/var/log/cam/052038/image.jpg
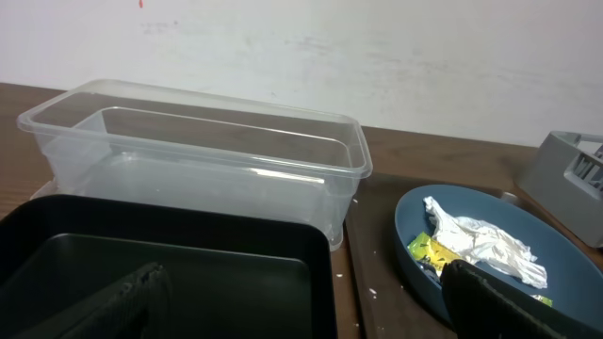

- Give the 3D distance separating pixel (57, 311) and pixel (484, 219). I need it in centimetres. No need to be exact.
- Straight-line distance, pixel (57, 311) to pixel (484, 219): 44 cm.
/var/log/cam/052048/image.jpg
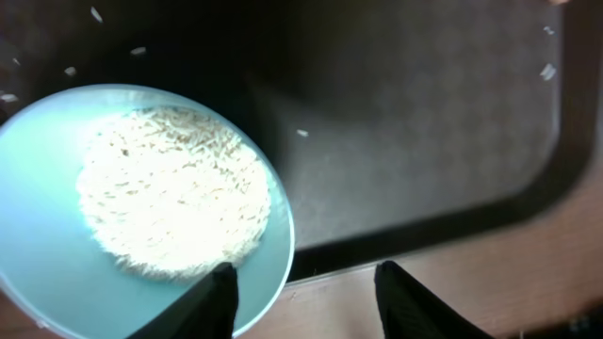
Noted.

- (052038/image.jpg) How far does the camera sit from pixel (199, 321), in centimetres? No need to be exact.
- From where the picture was taken, pixel (199, 321) is about 24 cm away.
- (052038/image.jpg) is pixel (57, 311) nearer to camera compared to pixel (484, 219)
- Yep
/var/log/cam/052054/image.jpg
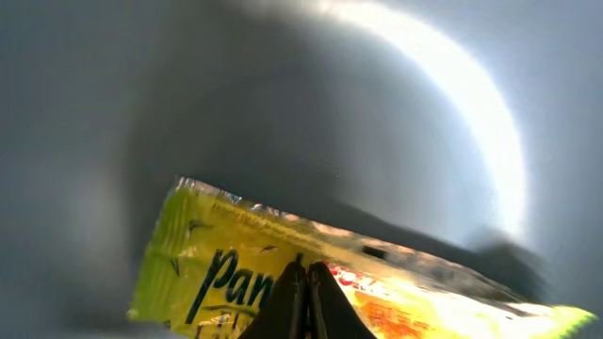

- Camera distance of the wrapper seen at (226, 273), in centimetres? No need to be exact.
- The distance between the lens and the wrapper seen at (226, 273) is 10 cm.
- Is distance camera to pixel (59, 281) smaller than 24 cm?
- Yep
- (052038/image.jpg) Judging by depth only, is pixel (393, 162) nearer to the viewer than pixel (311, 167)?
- Nope
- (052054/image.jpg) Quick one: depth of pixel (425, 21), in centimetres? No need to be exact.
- From where the picture was taken, pixel (425, 21) is about 11 cm away.
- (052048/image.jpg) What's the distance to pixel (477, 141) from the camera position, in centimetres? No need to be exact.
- The scene depth at pixel (477, 141) is 16 cm.
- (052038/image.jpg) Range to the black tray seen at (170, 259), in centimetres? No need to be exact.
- The camera is separated from the black tray seen at (170, 259) by 28 cm.
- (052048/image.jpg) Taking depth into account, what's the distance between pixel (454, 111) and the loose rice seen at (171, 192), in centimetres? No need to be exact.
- The distance from pixel (454, 111) to the loose rice seen at (171, 192) is 15 cm.
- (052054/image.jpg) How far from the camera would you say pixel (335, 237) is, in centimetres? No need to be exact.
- The range from the camera to pixel (335, 237) is 11 cm.
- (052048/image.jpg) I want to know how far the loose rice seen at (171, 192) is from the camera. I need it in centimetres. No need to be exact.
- The photo places the loose rice seen at (171, 192) at a depth of 16 cm.
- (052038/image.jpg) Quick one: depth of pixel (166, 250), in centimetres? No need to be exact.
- The distance between the lens and pixel (166, 250) is 29 cm.
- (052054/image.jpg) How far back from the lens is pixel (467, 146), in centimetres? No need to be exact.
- The camera's distance to pixel (467, 146) comes out to 12 cm.
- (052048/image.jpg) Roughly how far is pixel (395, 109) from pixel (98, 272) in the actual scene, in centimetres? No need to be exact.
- Pixel (395, 109) and pixel (98, 272) are 17 cm apart.
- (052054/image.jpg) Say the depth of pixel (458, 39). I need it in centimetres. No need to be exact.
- Pixel (458, 39) is at a depth of 11 cm.
